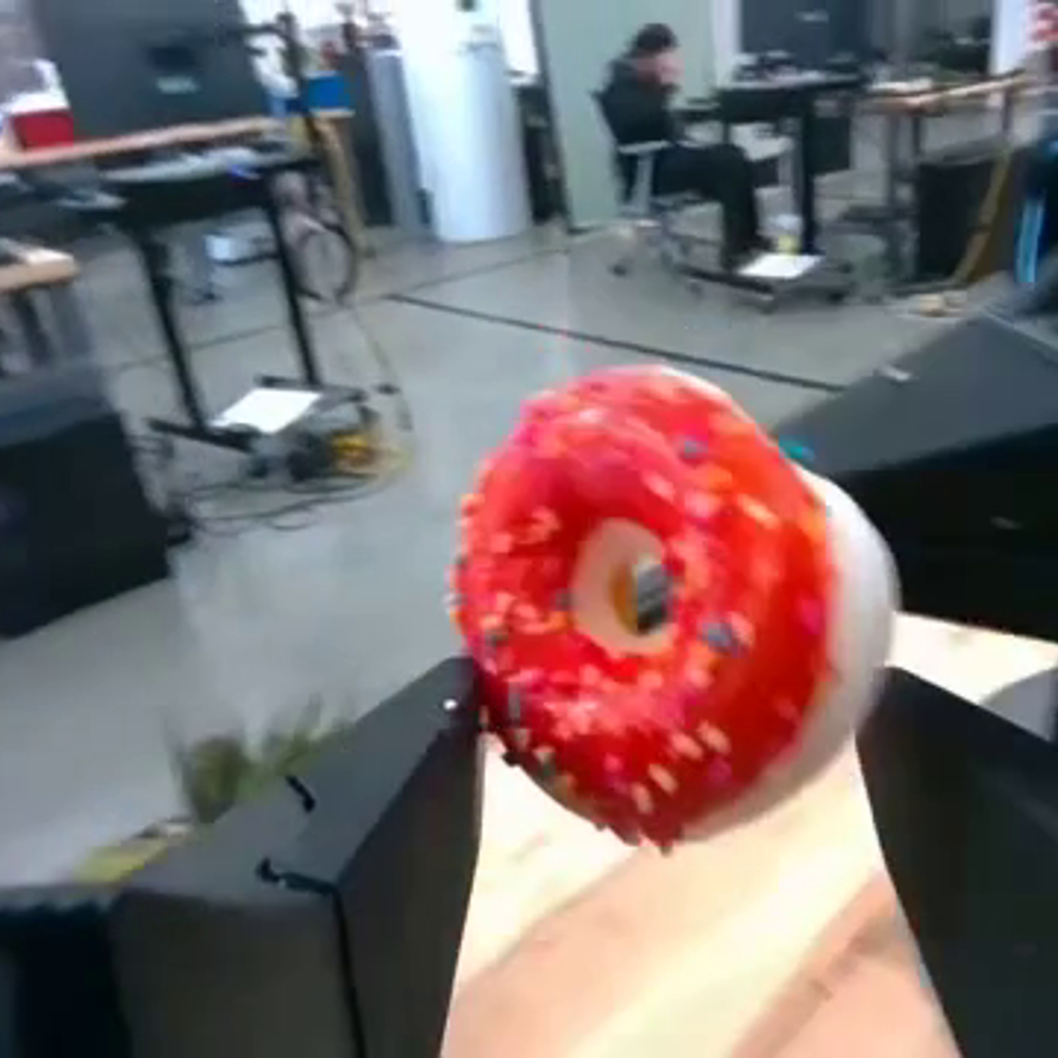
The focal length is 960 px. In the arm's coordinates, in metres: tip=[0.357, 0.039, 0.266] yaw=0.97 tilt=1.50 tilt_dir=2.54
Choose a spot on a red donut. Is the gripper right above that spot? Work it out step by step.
Red donut: pixel (650, 601)
Spot straight below the gripper: (687, 704)
Error right in the picture ~ -0.005 m
Error up in the picture ~ -0.007 m, after correcting for the viewing angle (in raw pixels, the point is above the landing spot)
Picture right, in the arm's axes = (cos(yaw), sin(yaw)) = (cos(0.97), sin(0.97)) = (0.565, 0.825)
Picture up, in the arm's axes = (-sin(yaw), cos(yaw)) = (-0.825, 0.565)
Move = error right * picture right + error up * picture up = -0.005 * (0.565, 0.825) + (-0.007) * (-0.825, 0.565) = (0.003, -0.008) m
New position = tip + move = (0.357, 0.039) + (0.003, -0.008) = (0.360, 0.031) m
Length of the move = sqrt(0.003**2 + (-0.008)**2) = 0.009 m
Lined up (within 0.02 m)? 0.009 < 0.02, so yes
